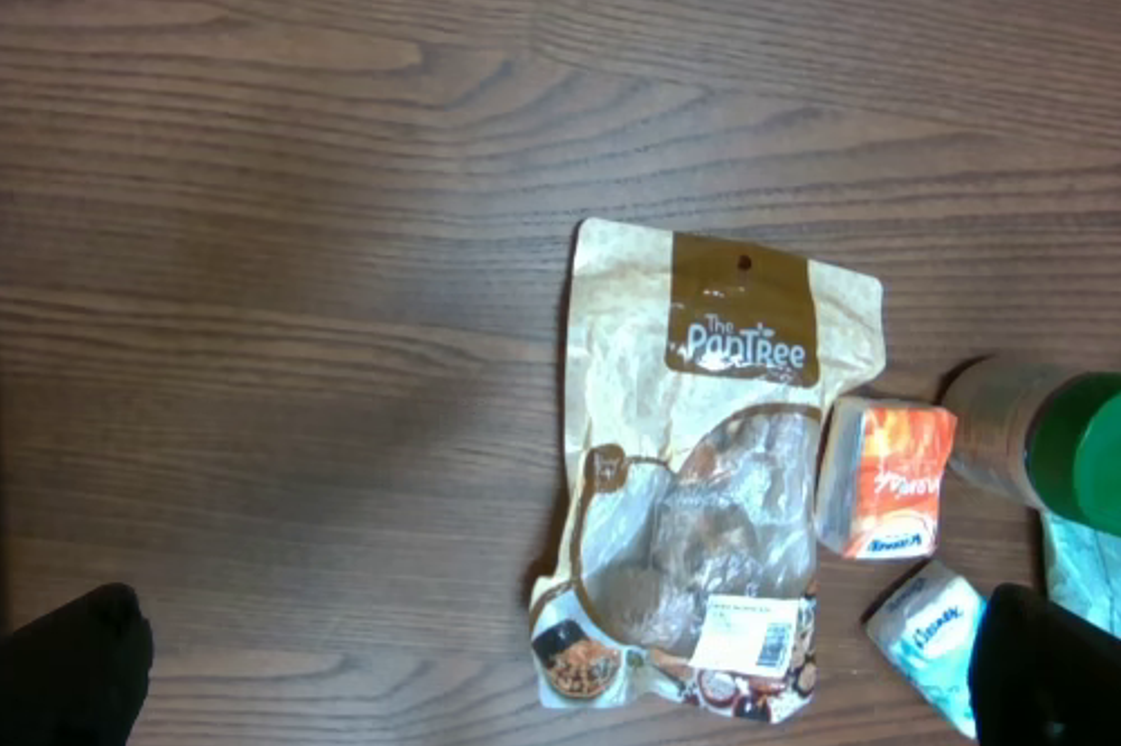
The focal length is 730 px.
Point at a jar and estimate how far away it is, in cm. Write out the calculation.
Position in the image: (1090, 442)
Endpoints: (1064, 515), (1093, 373)
Size in the image = √((1093 - 1064)² + (515 - 373)²) = 145 px
Physical size ≈ 6.1 cm
Depth = focal length × physical size / size in the image = 730 × 6.1 / 145 = 30.7 cm
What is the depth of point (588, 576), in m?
0.336
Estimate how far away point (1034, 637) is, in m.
0.080
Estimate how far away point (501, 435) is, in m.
0.342
